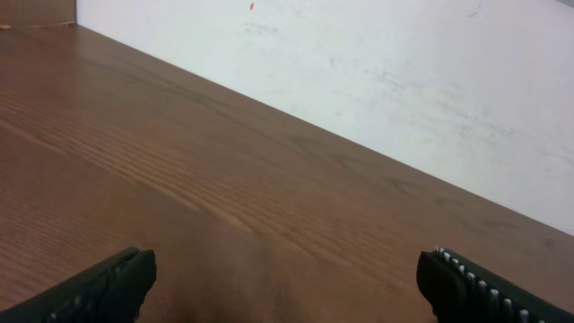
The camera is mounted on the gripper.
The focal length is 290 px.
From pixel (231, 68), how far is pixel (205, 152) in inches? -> 9.7
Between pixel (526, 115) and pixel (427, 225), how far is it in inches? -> 11.5
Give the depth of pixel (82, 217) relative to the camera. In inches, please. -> 10.3
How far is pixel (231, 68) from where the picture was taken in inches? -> 22.8
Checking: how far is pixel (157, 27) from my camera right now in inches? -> 22.2
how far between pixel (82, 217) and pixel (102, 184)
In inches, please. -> 1.9
